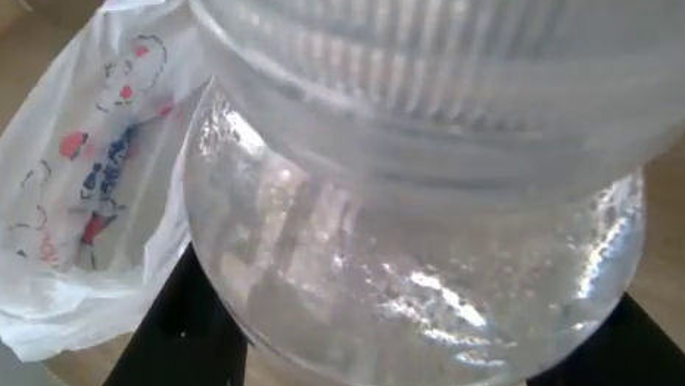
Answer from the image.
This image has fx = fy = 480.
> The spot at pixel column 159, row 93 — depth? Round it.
49 centimetres
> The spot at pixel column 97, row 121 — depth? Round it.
46 centimetres
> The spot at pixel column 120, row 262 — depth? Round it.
41 centimetres
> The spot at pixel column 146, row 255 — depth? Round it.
34 centimetres
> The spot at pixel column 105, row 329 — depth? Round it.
36 centimetres
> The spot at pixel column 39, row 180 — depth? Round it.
41 centimetres
